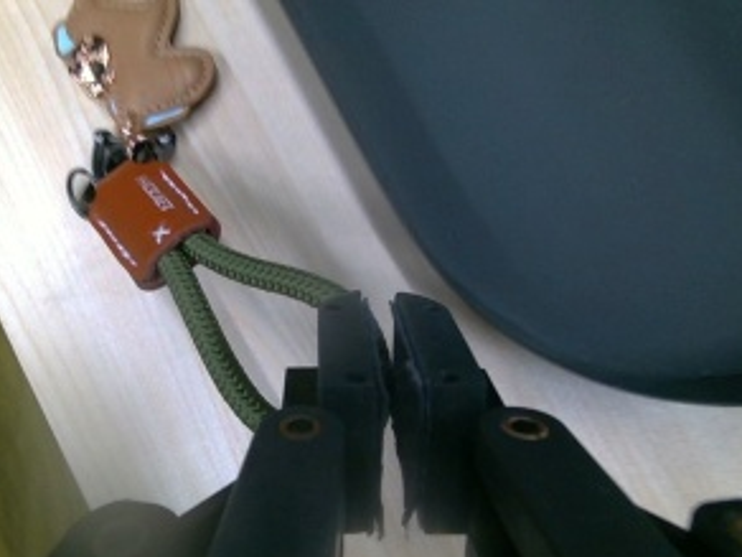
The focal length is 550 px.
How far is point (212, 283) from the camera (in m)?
0.165
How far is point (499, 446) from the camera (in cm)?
6.8
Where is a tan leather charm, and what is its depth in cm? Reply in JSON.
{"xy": [148, 77], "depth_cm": 16.3}
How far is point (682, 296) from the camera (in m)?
0.139
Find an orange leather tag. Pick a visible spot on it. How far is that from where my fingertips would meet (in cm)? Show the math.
Where the fingertips would meet: at (372, 347), depth ≈ 11.2 cm
Orange leather tag: at (148, 209), depth ≈ 14.8 cm
Ahead = object depth - fingertip depth = 14.8 - 11.2 = 3.6 cm
Right of the fingertips ≈ -5.7 cm
Down from the fingertips ≈ -3.4 cm
Straight-line distance = sqrt(ahead^2 + right^2 + down^2) = sqrt(3.6^2 + (-5.7)^2 + (-3.4)^2) = 7.6 cm
